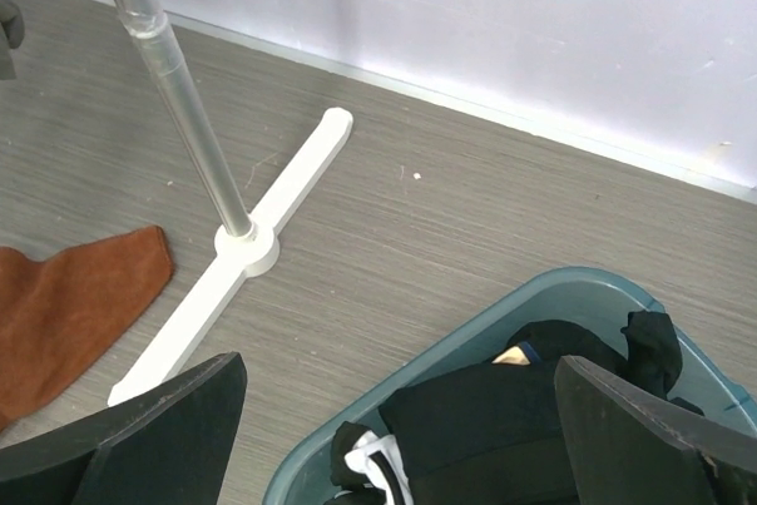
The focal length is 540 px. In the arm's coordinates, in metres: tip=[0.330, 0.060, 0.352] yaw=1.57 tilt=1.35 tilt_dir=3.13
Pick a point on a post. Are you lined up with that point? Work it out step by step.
Post: at (161, 40)
Spot straight below the gripper: (378, 496)
Error right in the image ≈ -0.135 m
Error up in the image ≈ 0.228 m
Image right, in the arm's axes = (cos(yaw), sin(yaw)) = (cos(1.57), sin(1.57)) = (0.001, 1.000)
Image up, in the arm's axes = (-sin(yaw), cos(yaw)) = (-1.000, 0.001)
Move = error right × image right + error up × image up = -0.135 × (0.001, 1.000) + 0.228 × (-1.000, 0.001) = (-0.228, -0.135) m
Target = tip + move = (0.330, 0.060) + (-0.228, -0.135) = (0.102, -0.075) m
Length of the move = √((-0.228)² + (-0.135)²) = 0.265 m
Lined up (within 0.02 m)? 0.265 ≥ 0.02, so no
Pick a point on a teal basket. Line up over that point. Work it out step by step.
Teal basket: at (584, 295)
Spot straight below the gripper: (378, 496)
Error right in the image ≈ 0.171 m
Error up in the image ≈ 0.162 m
Image right, in the arm's axes = (cos(yaw), sin(yaw)) = (cos(1.57), sin(1.57)) = (0.001, 1.000)
Image up, in the arm's axes = (-sin(yaw), cos(yaw)) = (-1.000, 0.001)
Move = error right × image right + error up × image up = 0.171 × (0.001, 1.000) + 0.162 × (-1.000, 0.001) = (-0.162, 0.171) m
Target = tip + move = (0.330, 0.060) + (-0.162, 0.171) = (0.168, 0.231) m
Length of the move = √((-0.162)² + 0.171²) = 0.236 m
Lined up to begin with (within 0.02 m)? 0.236 ≥ 0.02, so no
